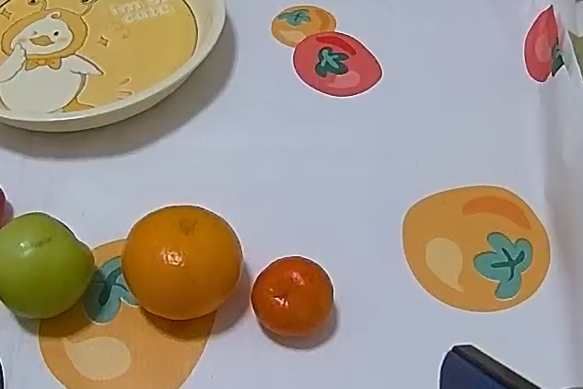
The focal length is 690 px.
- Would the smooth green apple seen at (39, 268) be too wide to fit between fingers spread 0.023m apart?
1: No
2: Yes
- 2
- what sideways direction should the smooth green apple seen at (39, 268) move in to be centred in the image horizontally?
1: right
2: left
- 1
